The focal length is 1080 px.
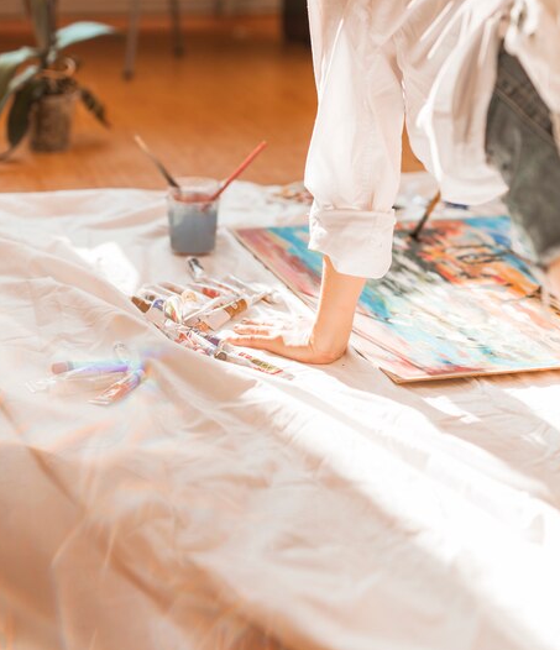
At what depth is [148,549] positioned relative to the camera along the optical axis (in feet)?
3.46

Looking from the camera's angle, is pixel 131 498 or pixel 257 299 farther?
pixel 257 299

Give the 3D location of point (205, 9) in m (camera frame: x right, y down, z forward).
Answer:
(-0.29, -1.24, 4.23)

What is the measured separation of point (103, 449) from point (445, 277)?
79 cm

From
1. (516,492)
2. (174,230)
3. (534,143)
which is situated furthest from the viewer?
(174,230)

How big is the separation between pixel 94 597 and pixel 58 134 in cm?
176

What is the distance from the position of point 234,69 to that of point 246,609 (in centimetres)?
283

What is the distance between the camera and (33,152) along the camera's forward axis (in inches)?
102

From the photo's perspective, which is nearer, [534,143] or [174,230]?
[534,143]

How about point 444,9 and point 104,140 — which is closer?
point 444,9

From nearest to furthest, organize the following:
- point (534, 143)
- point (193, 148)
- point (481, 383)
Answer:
point (534, 143), point (481, 383), point (193, 148)

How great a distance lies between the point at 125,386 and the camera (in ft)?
4.33

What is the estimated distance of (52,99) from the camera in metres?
2.56

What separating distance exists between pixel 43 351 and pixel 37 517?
0.35 metres

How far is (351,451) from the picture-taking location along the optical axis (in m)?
1.19

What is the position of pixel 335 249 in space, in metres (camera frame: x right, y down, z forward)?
(0.07, -0.09, 1.33)

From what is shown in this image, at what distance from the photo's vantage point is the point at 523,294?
5.67ft

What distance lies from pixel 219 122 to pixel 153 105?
0.91ft

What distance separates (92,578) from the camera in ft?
3.42

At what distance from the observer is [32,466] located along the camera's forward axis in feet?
3.83

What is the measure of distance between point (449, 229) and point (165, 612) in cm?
117

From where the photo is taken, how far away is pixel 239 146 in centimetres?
269

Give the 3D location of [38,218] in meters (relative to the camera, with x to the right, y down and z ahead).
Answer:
(-0.44, -0.20, 1.98)
